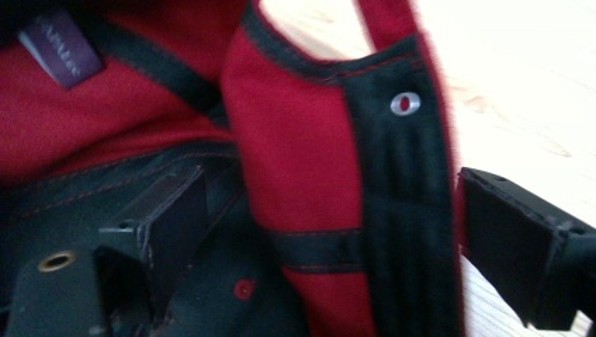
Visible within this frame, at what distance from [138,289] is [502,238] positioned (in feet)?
0.286

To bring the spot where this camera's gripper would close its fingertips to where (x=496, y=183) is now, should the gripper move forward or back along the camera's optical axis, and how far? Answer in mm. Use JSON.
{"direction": "back", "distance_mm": 30}

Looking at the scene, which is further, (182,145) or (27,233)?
(182,145)

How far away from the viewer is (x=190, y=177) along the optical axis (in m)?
0.088

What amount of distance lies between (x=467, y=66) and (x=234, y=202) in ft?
0.562

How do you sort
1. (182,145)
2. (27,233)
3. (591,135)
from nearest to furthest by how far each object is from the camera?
(27,233)
(182,145)
(591,135)

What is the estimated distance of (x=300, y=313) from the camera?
10.9cm

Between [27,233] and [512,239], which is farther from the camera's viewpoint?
[27,233]

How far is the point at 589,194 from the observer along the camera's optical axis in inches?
6.49

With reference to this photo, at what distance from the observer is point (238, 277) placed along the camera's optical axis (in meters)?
0.113

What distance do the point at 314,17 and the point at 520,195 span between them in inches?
6.69

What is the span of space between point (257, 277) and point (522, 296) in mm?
81

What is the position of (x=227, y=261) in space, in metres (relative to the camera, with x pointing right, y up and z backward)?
(-0.027, -0.035, -0.115)

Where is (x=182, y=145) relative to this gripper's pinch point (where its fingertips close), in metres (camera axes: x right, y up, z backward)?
(-0.067, 0.018, -0.041)

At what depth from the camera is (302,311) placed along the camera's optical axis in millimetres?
109

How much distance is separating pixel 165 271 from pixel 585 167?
8.66 inches

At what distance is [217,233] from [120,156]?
6.5 cm

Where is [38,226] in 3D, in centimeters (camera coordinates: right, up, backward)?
(-10.0, -2.3, -11.7)

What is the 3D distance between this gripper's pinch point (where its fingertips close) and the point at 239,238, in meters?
0.040

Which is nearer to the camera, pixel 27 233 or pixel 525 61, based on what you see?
pixel 27 233

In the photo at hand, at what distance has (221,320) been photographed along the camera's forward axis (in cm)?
10.1

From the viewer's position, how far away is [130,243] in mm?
63

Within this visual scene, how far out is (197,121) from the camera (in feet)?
0.520

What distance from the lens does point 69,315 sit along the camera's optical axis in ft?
0.151

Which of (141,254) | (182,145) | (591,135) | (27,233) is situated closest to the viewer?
(141,254)

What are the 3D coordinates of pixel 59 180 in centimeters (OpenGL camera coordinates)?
(-11.0, -0.6, -14.0)

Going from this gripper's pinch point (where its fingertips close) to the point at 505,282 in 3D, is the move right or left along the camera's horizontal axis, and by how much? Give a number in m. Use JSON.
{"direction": "right", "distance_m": 0.043}
